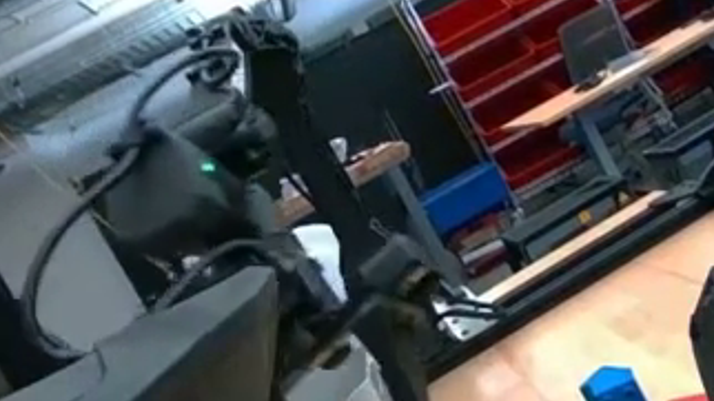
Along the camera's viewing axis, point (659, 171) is 2559 millimetres out.
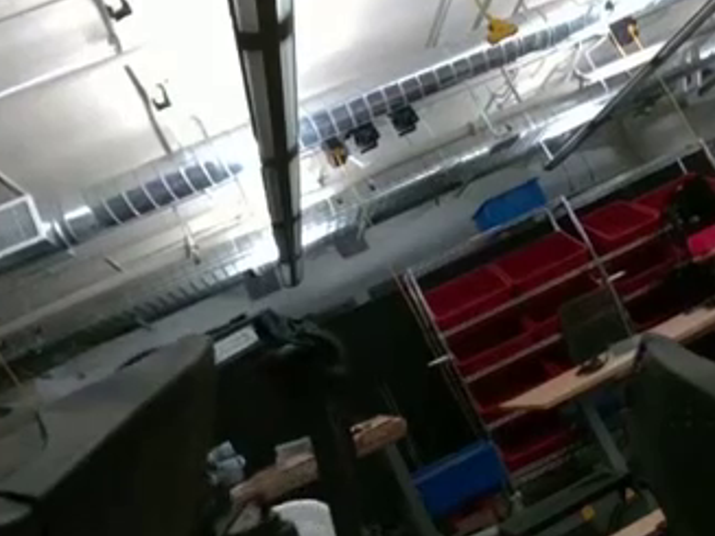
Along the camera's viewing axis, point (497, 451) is 3642 millimetres out.
